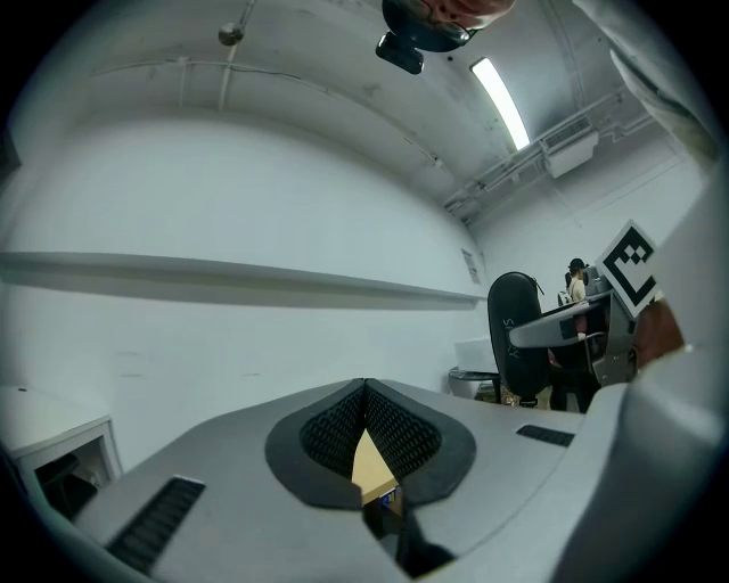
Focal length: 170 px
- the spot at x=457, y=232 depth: 8.4 feet
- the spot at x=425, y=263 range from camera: 5.2 feet
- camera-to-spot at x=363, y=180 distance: 5.0 feet
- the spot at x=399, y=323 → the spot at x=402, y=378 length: 1.4 feet
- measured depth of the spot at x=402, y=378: 4.0 feet
